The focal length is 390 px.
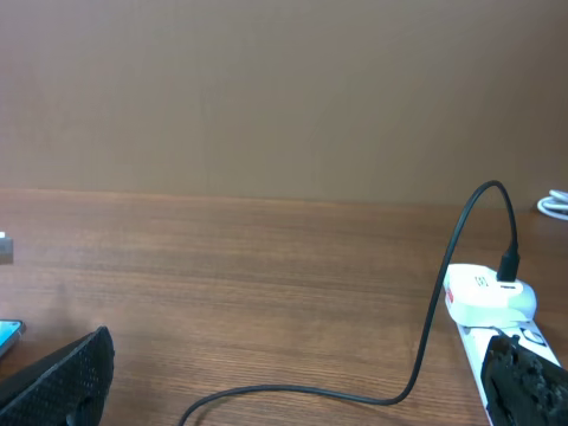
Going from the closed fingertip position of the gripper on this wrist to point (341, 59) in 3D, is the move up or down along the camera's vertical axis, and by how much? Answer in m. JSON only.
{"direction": "up", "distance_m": 0.252}

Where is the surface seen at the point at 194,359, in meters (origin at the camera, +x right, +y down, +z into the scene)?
(-0.077, 0.127, 0.337)

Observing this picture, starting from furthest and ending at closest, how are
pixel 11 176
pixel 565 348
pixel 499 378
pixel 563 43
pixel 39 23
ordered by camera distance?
pixel 11 176 > pixel 39 23 > pixel 563 43 > pixel 565 348 > pixel 499 378

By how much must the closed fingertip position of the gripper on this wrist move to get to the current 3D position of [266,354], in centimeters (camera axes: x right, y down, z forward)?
(-1.8, 9.1, 24.6)

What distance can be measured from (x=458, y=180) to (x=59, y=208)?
25.10 inches

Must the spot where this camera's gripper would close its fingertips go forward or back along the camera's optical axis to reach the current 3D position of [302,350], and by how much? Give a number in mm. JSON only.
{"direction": "forward", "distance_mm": 247}

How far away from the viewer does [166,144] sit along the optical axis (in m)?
0.635

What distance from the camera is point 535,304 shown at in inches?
12.49

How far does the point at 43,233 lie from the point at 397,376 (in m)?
0.506

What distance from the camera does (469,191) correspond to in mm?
601

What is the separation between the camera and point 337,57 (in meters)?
0.541

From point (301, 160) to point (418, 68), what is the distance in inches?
8.60

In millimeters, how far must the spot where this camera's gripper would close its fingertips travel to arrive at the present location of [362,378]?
249

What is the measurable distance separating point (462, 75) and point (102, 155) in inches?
22.90

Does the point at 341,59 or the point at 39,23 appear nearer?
the point at 341,59

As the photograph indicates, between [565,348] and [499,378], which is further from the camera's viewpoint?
[565,348]

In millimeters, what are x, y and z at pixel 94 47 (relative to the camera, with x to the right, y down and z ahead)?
(-284, -247, 582)

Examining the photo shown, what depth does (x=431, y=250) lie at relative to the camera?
494 mm

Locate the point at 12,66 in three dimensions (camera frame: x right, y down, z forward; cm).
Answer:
(-42.5, -22.9, 61.3)

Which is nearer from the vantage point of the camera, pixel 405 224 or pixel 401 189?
pixel 405 224

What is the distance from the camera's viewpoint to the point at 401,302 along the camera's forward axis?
40.0cm

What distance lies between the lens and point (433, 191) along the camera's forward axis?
60.9 centimetres

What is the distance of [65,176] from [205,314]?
0.458 metres

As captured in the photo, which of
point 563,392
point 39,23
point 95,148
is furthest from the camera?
point 95,148

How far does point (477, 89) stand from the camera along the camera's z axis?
534 mm

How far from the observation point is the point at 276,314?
1.271 ft

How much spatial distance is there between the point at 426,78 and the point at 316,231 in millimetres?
268
